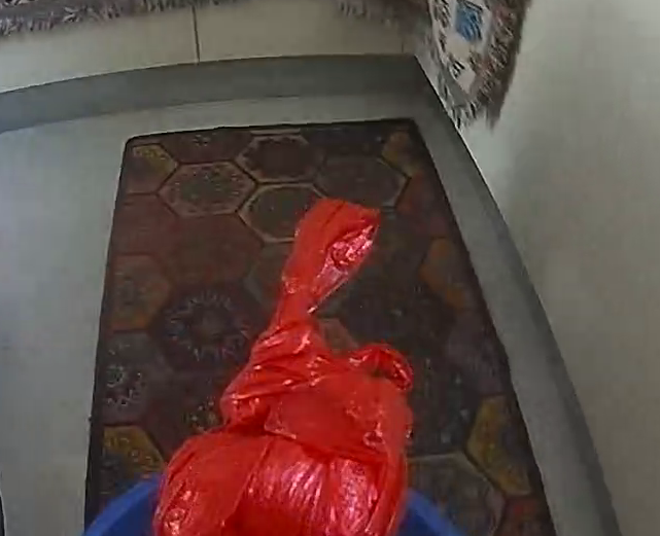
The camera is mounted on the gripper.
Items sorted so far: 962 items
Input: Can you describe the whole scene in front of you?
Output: I see a shiny red plastic bag, twisted at the top, at the bottom of my view with a blue rim showing on either side of it. Beyond it a dark patterned rug lies on a pale floor with a grey border along the walls. Some fringed fabric hangs at the top of the view.
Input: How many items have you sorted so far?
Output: I have sorted 962 items so far.
Input: Range to the knotted red plastic bag at 282,513? No need to be exact.
Output: 98 millimeters
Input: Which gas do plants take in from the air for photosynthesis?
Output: Carbon dioxide
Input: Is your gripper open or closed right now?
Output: I can't tell, because no gripper fingers are clearly visible in this view.
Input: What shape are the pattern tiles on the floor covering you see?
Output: They are hexagons.
